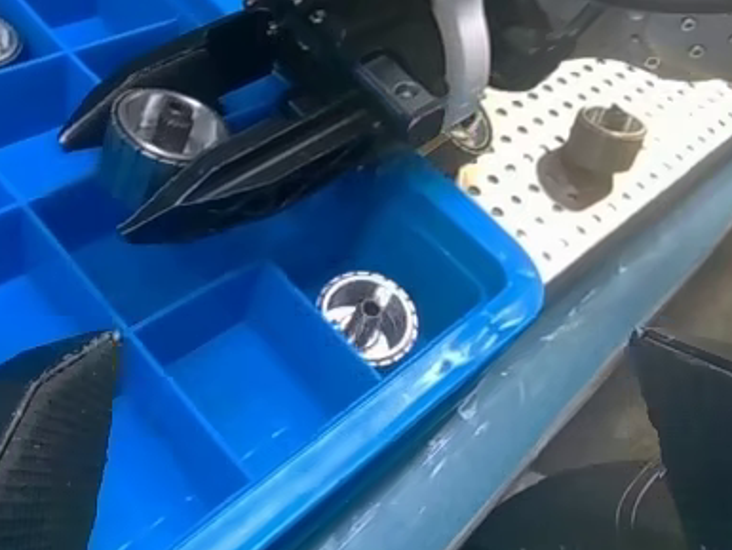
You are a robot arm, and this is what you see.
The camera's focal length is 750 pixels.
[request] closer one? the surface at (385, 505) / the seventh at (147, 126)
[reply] The closer one is the seventh at (147, 126).
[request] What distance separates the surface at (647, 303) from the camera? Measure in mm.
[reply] About 348mm.
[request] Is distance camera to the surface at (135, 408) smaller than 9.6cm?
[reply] no
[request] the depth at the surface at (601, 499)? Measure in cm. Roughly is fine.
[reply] Roughly 53cm from the viewpoint.
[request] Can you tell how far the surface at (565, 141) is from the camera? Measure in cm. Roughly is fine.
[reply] It's about 38cm away.
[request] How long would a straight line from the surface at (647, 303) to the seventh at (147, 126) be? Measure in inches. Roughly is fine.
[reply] I'd say 10in.
